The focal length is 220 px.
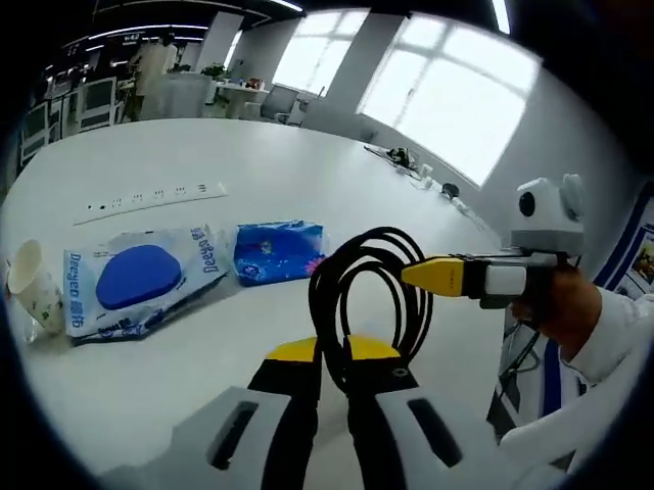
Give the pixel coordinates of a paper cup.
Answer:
(31, 287)

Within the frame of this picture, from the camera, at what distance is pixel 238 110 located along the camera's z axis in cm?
245.9

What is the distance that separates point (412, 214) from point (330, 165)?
306 millimetres

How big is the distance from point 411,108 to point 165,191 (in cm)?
243.4

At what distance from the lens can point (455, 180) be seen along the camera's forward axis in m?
1.80

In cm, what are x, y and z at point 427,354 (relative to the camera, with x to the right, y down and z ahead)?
(13.2, 15.7, 25.2)

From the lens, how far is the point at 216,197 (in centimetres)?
32.5

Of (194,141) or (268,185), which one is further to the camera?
(194,141)

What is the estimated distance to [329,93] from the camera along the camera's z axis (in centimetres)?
248.7

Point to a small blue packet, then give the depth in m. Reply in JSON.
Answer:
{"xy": [276, 252], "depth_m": 0.278}

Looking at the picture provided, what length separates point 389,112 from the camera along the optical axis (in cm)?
210.3

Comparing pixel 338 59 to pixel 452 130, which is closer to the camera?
pixel 452 130

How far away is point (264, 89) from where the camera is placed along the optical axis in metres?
3.29

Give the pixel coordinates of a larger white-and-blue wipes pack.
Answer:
(138, 280)

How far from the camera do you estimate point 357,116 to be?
7.620 feet

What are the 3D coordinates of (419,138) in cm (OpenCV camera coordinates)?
(91.3, -111.3, 197.1)

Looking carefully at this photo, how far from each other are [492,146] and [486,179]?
1.106ft

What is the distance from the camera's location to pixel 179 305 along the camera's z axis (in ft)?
0.53

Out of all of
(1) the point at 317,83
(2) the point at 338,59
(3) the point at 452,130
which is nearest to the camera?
(3) the point at 452,130

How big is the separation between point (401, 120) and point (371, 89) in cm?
61.1
